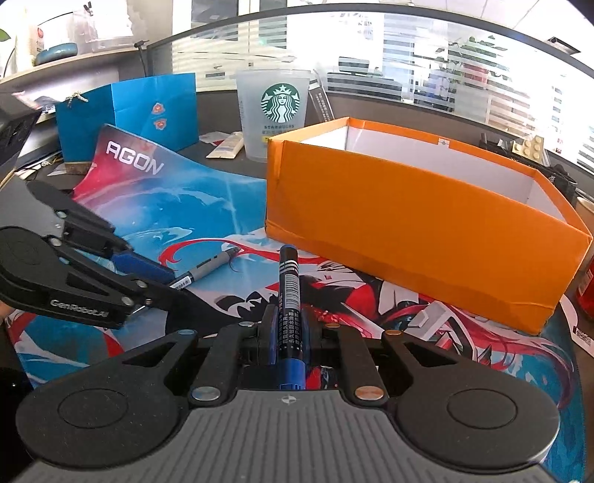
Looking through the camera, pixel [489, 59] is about 32 centimetres away.
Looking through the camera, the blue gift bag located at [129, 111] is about 42 centimetres away.
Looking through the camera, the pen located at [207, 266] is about 23 centimetres away.
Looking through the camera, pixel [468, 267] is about 17 centimetres away.
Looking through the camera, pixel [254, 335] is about 10 centimetres away.
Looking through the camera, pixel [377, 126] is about 34 centimetres away.
